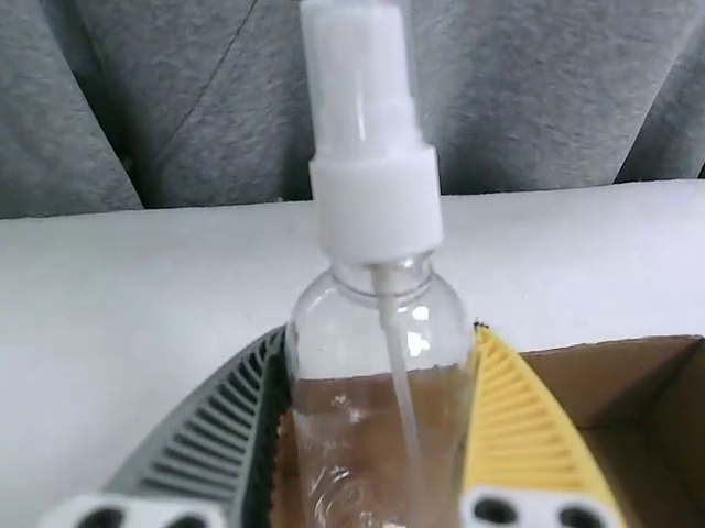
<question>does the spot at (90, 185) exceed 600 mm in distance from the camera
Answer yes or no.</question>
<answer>No</answer>
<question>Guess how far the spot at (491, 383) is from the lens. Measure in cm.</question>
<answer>It's roughly 10.9 cm from the lens.</answer>
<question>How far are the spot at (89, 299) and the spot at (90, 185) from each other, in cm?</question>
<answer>approx 8.3 cm</answer>
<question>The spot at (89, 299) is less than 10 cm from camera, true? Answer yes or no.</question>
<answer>No</answer>
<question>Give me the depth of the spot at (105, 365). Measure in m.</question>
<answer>Estimated at 0.239 m.</answer>
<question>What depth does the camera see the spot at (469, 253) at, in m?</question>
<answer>Its depth is about 0.306 m.</answer>
